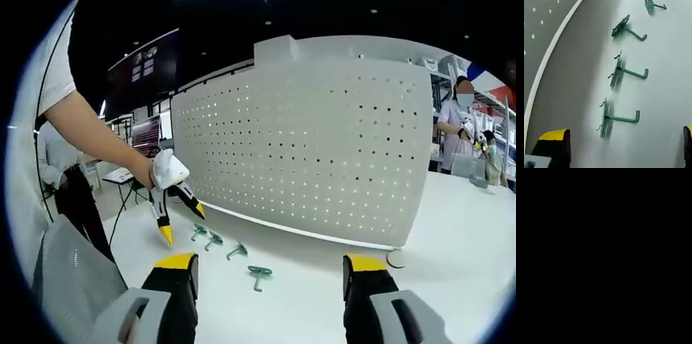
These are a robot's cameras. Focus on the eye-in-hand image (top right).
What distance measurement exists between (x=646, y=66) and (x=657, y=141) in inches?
3.80

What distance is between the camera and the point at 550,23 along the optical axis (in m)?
0.164

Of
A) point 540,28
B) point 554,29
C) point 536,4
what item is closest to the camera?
point 536,4

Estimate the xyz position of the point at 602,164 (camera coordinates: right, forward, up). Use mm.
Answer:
(-10, 125, -95)

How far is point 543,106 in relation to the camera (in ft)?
0.514

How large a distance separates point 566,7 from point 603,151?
0.772 feet

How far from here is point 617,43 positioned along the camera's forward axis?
0.571 feet

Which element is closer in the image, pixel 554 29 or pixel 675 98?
pixel 675 98

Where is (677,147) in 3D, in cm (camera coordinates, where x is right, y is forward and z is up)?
(8.0, 11.8, -8.0)

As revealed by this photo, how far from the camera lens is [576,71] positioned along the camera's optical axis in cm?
16.7

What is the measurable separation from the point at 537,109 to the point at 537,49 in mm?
84

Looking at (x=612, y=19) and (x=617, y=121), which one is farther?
(x=612, y=19)

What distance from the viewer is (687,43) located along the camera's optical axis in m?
0.160

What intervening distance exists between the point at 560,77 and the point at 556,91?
0.021m

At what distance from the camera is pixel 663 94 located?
0.141 metres

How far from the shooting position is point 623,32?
179mm

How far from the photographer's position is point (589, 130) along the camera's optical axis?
5.52 inches

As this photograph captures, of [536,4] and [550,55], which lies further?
[550,55]

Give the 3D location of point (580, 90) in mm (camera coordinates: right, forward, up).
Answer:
(-36, 158, -9)

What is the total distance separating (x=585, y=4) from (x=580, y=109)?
8.23 inches

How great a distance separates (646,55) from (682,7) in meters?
0.162

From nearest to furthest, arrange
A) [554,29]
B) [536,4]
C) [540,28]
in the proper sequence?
1. [536,4]
2. [540,28]
3. [554,29]

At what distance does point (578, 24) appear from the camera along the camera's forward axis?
7.79 inches
